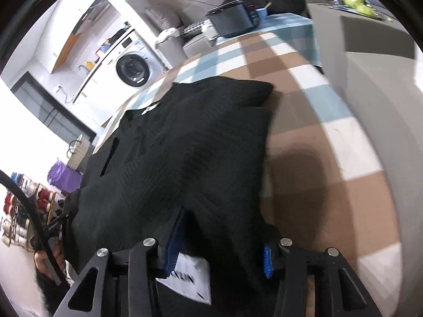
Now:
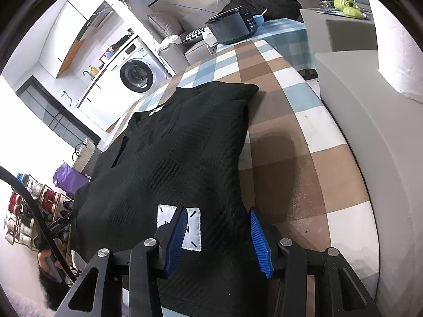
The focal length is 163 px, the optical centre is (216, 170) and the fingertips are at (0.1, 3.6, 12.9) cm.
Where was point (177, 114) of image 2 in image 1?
[174, 115]
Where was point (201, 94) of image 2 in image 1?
[203, 92]
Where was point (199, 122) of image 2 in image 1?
[202, 127]
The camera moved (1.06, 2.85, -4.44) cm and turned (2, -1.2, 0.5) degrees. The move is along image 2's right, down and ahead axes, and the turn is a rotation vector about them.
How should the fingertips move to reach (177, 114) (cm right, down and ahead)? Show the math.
Match in image 1: (174, 115)
Lens distortion: small
With the camera's turn undone = (174, 115) rotated by (-2, 1.2, -0.5) degrees = (178, 122)
Shift in y = 122 - 114 = 8 px, too small to triangulate
Estimated depth ≈ 29.0 cm
Right of the camera ≈ -7.4 cm
Down from the camera ≈ -10.7 cm
From the fingertips = (right, down, depth) - fingertips = (-7.4, -10.7, 29.0) - (0.1, 3.6, 12.9) = (-7.5, -14.3, 16.1) cm
Between the fingers? no
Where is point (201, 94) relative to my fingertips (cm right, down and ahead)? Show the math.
Match in image 1: (203, 92)
Lens distortion: small
With the camera's turn undone = (203, 92) rotated by (-2, 1.2, -0.5) degrees = (206, 99)
Shift in x = 206 - 201 = 5 px, too small to triangulate
Estimated depth ≈ 26.6 cm
Right of the camera ≈ -2.7 cm
Down from the camera ≈ -13.4 cm
From the fingertips = (right, down, depth) - fingertips = (-2.7, -13.4, 26.6) - (0.1, 3.6, 12.9) = (-2.8, -17.0, 13.7) cm
Between the fingers? no
